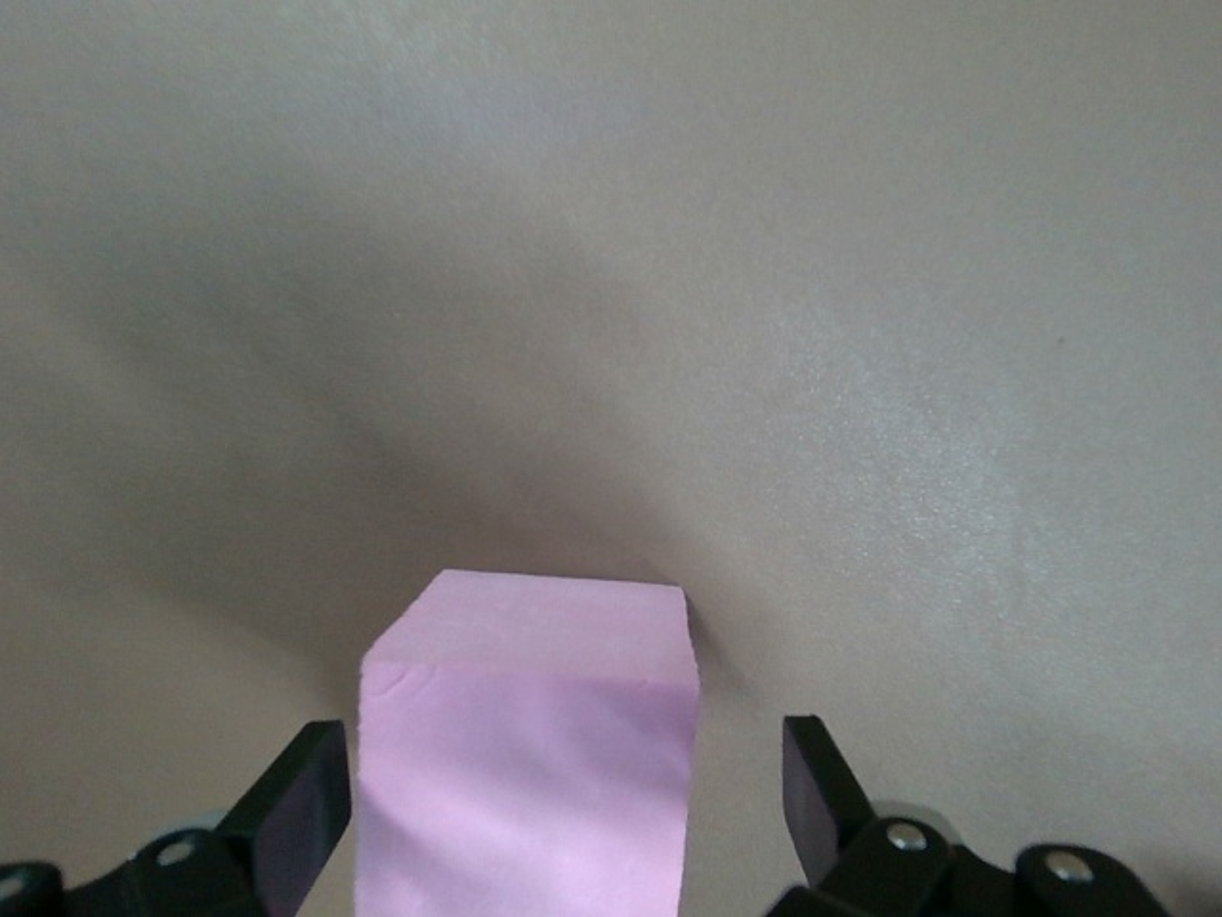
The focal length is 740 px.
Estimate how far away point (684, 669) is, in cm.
13.6
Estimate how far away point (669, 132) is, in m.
0.174
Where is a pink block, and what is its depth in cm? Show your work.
Pixel: (527, 702)
Opposite edges: (360, 743), (692, 749)
Span in pixels = sqrt((692 - 360)**2 + (749 - 743)**2) = 332 px
Physical span ~ 5.9 cm
Depth = focal length * physical span / span in pixels = 740 * 5.9 / 332 = 13.2 cm
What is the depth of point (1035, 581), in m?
0.188
